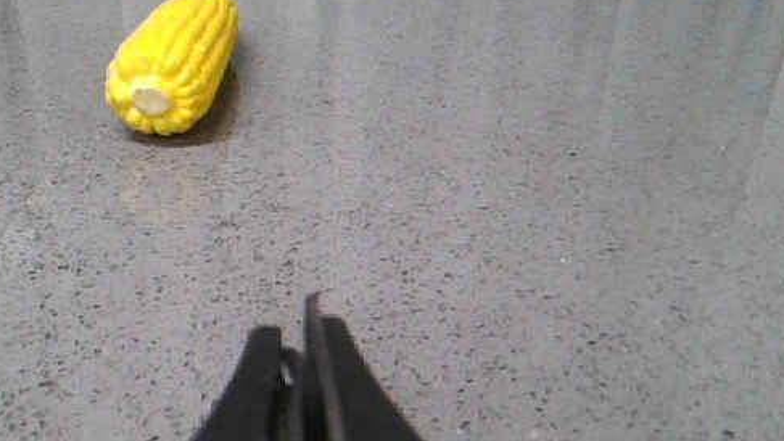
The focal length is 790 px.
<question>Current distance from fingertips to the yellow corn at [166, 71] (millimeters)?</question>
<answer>I'd put it at 258 mm.</answer>
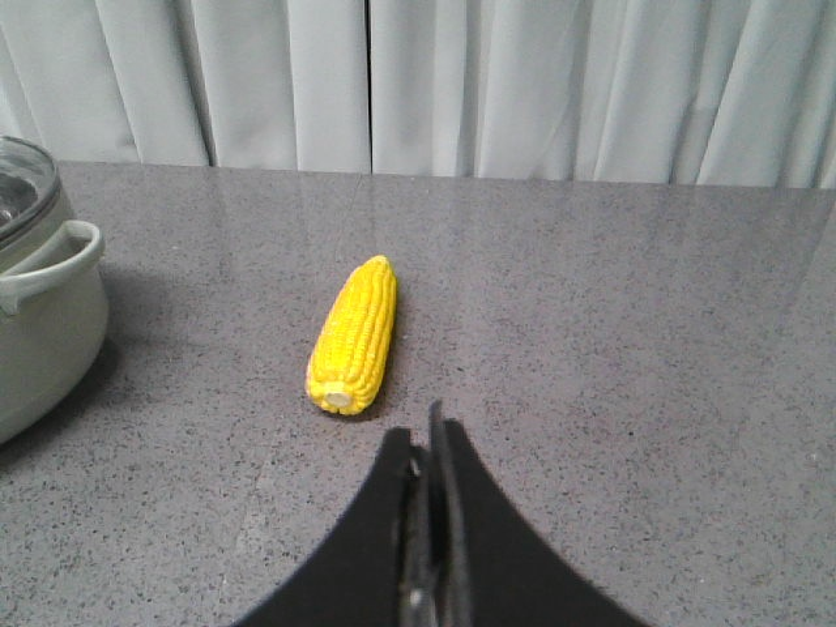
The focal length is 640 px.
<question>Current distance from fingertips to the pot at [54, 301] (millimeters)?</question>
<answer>I'd put it at 357 mm.</answer>
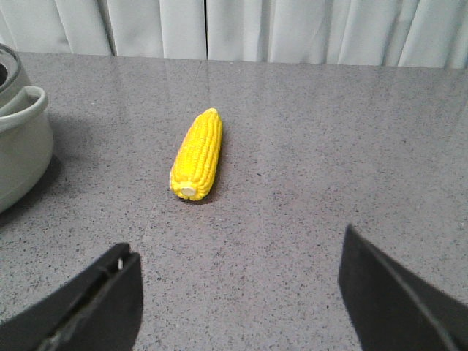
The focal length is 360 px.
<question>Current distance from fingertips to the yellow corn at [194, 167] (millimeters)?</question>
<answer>I'd put it at 293 mm.</answer>
